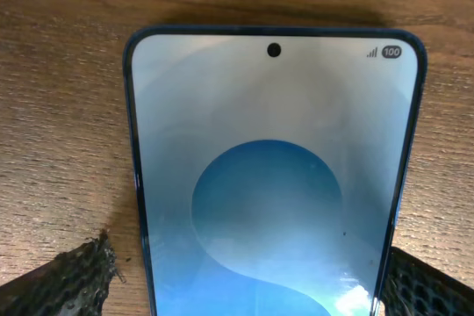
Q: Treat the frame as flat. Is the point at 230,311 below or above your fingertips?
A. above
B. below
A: B
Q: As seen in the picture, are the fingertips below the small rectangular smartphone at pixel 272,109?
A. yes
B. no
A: A
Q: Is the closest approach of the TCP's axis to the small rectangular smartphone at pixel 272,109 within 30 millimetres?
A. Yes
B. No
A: B
